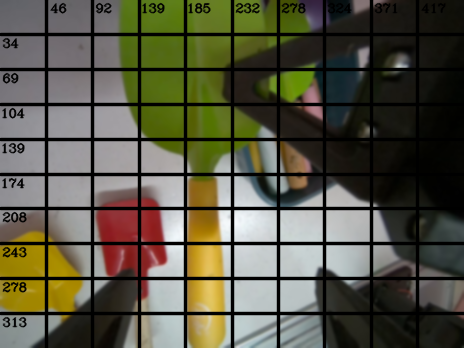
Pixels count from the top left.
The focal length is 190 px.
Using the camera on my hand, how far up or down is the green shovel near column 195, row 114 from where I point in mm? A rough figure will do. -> 67 mm up
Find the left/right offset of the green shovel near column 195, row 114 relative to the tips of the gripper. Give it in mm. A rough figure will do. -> 15 mm to the left
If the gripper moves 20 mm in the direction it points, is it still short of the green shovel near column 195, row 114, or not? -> yes
